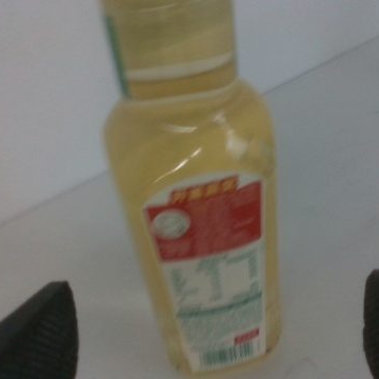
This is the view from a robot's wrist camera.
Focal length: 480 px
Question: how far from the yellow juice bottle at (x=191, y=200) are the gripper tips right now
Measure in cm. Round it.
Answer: Looks like 5 centimeters.

